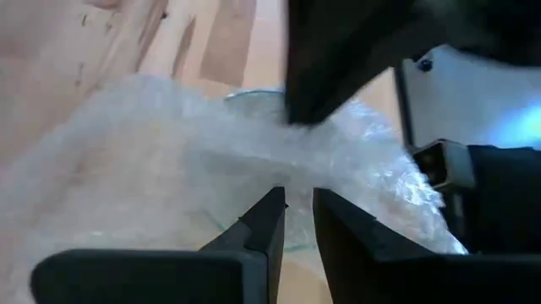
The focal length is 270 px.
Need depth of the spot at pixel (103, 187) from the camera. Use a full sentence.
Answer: The spot at pixel (103, 187) lies at roughly 0.203m from the camera.
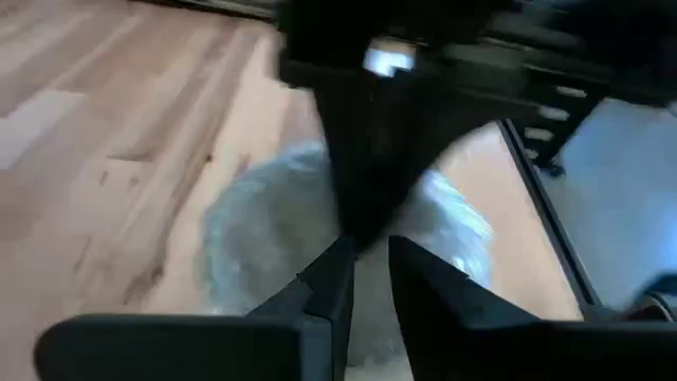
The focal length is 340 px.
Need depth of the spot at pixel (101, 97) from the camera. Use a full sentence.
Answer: The spot at pixel (101, 97) lies at roughly 0.320m from the camera.
